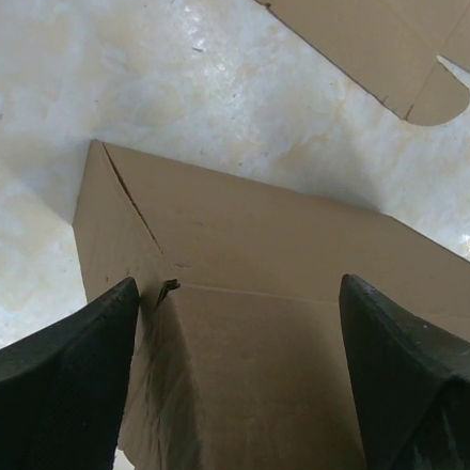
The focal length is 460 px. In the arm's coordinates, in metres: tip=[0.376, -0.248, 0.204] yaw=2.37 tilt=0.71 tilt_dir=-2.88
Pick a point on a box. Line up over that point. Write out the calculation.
Box: pixel (236, 249)
Where the gripper would land: (225, 271)
Offset right in the image: about 0.016 m
Offset up in the image: about -0.002 m
Image right, in the arm's axes = (cos(yaw), sin(yaw)) = (cos(2.37), sin(2.37)) = (-0.717, 0.697)
Image up, in the arm's axes = (-sin(yaw), cos(yaw)) = (-0.697, -0.717)
Move = offset right * image right + offset up * image up = 0.016 * (-0.717, 0.697) + (-0.002) * (-0.697, -0.717) = (-0.010, 0.013) m
Target = tip + move = (0.376, -0.248) + (-0.010, 0.013) = (0.366, -0.235) m
Distance to move = sqrt((-0.010)^2 + 0.013^2) = 0.016 m
Already lined up (within 0.02 m)? 0.016 < 0.02, so yes
